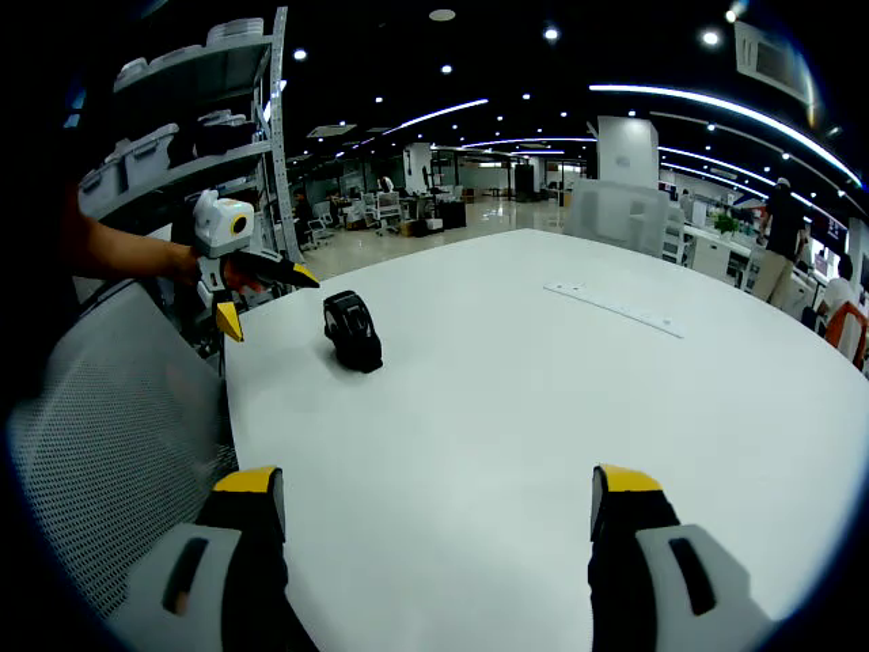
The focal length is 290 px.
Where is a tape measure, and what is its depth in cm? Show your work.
Location: (353, 330)
Endpoints: (336, 293), (365, 373)
Apparent size = √((365 - 336)² + (373 - 293)²) = 85 px
Real size ≈ 10.6 cm
Depth = focal length × real size / apparent size = 290 × 10.6 / 85 = 36.2 cm
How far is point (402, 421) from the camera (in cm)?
27.3
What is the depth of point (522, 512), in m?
0.18
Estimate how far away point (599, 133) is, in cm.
396.6
